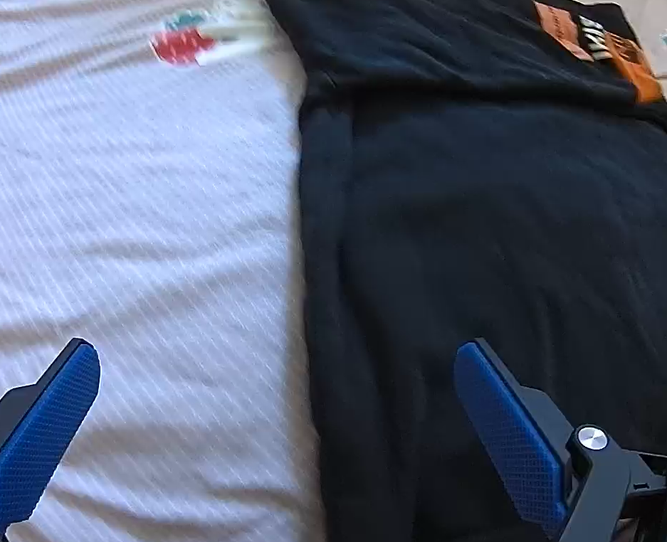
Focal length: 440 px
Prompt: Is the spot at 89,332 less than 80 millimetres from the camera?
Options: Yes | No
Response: No

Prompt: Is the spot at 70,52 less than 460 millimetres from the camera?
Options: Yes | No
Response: Yes

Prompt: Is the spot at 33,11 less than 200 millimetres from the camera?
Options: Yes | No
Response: No

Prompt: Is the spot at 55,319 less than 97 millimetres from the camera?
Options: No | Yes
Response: No

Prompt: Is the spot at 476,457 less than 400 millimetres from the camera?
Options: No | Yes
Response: Yes

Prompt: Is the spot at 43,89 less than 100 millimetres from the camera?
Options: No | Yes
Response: No

